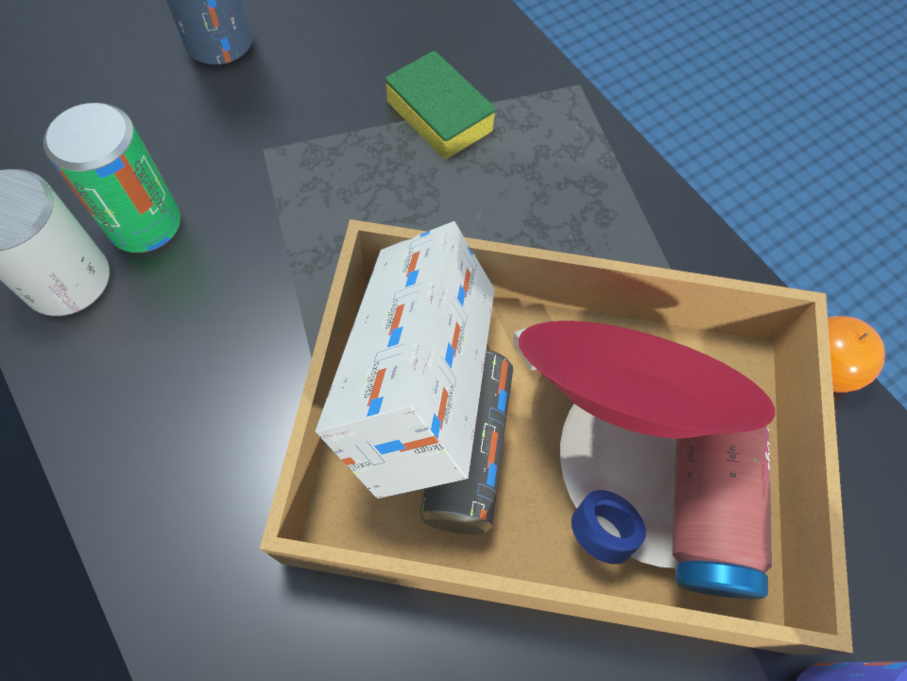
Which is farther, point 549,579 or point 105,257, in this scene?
point 105,257

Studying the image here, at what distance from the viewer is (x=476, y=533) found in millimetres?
515

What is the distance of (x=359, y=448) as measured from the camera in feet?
1.41

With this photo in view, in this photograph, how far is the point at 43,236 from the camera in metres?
0.52

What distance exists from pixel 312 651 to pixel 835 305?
161.5 centimetres

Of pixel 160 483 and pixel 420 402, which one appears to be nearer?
pixel 420 402

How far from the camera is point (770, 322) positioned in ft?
1.90

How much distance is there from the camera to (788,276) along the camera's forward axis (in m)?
1.73

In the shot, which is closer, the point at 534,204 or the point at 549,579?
the point at 549,579

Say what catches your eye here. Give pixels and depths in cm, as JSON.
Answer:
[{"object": "can", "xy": [46, 248], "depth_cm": 52.5}, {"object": "jar", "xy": [723, 514], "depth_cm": 45.7}]

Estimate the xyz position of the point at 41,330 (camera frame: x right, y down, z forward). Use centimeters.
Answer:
(-35.1, -0.8, 59.2)

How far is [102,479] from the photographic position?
0.54 meters

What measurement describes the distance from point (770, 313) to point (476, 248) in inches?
9.68

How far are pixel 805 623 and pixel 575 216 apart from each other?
382 millimetres

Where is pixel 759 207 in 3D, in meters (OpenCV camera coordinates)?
(0.797, -0.346, 1.816)

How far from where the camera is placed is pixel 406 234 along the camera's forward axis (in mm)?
556

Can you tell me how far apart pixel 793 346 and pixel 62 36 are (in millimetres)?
782

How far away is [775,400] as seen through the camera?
1.913ft
